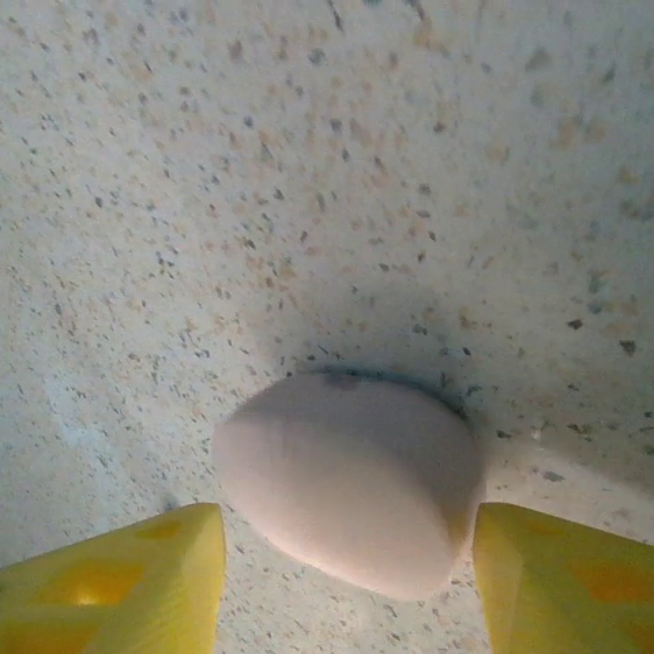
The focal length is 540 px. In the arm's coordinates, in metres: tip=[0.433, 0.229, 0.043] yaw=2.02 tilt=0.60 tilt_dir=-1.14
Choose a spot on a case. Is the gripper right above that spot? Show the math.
Case: at (346, 480)
Going straight down, the gripper lands at: (365, 511)
Gap right in the image ≈ -0.004 m
Gap up in the image ≈ 0.005 m
Image right, in the arm's axes = (cos(yaw), sin(yaw)) = (cos(2.02), sin(2.02)) = (-0.434, 0.901)
Image up, in the arm's axes = (-sin(yaw), cos(yaw)) = (-0.901, -0.434)
Move = gap right · image right + gap up · image up = -0.004 · (-0.434, 0.901) + 0.005 · (-0.901, -0.434) = (-0.003, -0.006) m
New position = tip + move = (0.433, 0.229) + (-0.003, -0.006) = (0.430, 0.223) m
Length of the move = √((-0.003)² + (-0.006)²) = 0.007 m
Lined up (within 0.02 m)? 0.007 < 0.02, so yes
